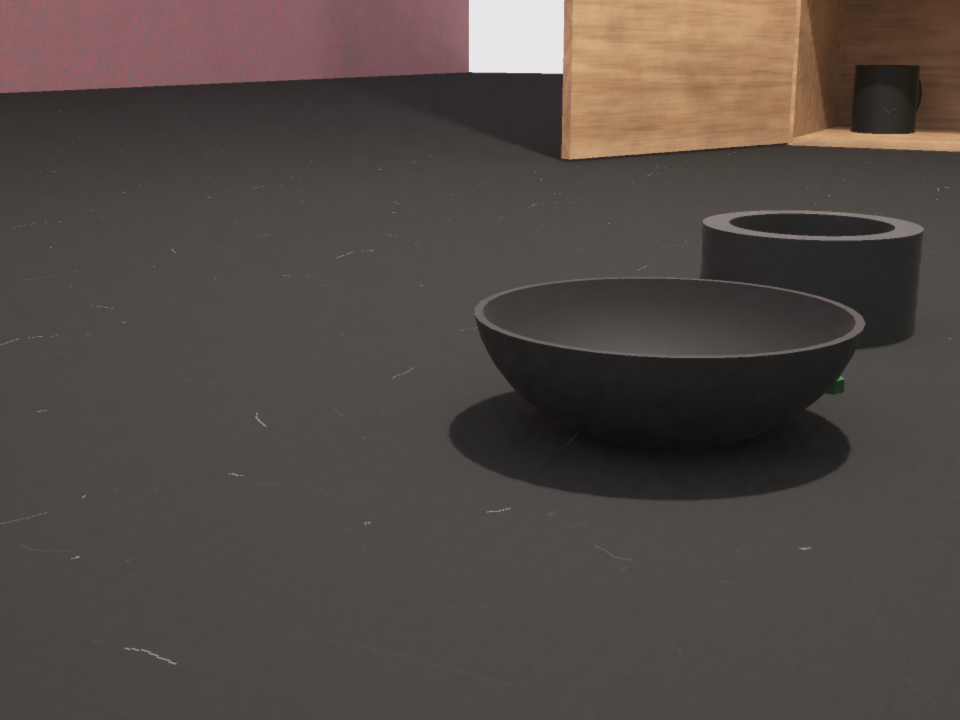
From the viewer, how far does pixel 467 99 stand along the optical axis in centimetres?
290.9

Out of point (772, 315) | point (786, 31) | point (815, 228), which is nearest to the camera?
point (772, 315)

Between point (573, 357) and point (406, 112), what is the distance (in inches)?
80.95

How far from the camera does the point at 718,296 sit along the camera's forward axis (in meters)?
0.493

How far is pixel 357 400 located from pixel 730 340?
14.4cm

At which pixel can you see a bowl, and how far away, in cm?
(667, 384), 38.0 cm

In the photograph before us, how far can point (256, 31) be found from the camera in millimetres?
4091

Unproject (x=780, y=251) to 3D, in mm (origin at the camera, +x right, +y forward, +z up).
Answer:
(132, 557, 48)

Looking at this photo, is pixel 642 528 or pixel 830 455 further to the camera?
pixel 830 455

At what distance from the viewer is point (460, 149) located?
1.578 metres

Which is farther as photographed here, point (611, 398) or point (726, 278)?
point (726, 278)

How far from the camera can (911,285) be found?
22.55 inches

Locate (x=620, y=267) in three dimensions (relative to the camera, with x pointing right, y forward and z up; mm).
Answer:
(84, 760, 55)

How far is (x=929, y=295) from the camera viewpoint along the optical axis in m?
0.678

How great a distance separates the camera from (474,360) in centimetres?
53.9

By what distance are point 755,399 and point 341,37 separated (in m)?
4.332

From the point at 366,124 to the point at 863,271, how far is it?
1.566 m

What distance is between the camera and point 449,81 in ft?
13.691
